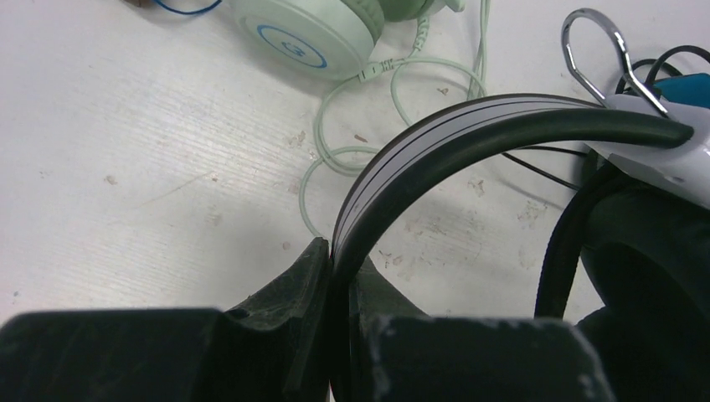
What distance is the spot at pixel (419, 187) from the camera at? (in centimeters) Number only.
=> 9.0
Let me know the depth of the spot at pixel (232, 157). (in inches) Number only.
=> 11.2
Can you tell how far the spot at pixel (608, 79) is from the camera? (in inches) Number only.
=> 15.2
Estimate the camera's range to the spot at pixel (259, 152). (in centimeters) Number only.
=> 29.1
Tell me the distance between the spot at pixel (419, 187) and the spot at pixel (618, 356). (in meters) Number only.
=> 0.105
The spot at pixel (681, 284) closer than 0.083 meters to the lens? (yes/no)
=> no
